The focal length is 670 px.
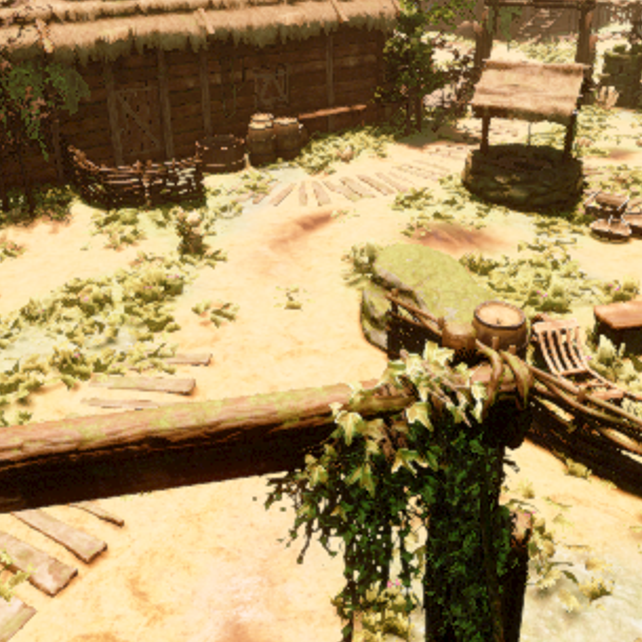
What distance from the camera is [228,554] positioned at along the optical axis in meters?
7.53

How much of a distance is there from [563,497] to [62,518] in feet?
17.5

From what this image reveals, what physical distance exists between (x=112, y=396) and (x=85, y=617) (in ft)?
10.5

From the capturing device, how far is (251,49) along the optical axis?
1754cm

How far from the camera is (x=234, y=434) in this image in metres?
3.36

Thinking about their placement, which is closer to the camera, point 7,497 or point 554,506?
point 7,497

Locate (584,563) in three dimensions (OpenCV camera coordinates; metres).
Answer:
(2.46, 2.17, 6.98)

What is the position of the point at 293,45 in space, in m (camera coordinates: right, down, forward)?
(-0.79, -7.94, 18.13)

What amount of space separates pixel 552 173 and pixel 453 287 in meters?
5.41

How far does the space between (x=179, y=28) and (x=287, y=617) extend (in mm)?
13973

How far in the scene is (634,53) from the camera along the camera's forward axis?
21.2m

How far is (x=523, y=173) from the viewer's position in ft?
46.0

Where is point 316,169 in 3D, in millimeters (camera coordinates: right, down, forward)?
(-116, -3937, 16722)

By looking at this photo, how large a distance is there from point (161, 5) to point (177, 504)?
12.9 meters

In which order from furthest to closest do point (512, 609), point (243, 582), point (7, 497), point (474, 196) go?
point (474, 196), point (243, 582), point (512, 609), point (7, 497)

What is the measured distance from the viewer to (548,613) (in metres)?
6.62

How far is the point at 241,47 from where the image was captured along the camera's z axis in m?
17.4

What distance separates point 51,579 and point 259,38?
14.3 metres

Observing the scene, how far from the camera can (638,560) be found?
699cm

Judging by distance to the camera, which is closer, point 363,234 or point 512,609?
point 512,609

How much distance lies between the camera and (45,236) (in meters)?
13.8

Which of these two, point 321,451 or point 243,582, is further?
point 243,582

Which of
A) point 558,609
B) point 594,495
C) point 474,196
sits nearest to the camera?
point 558,609
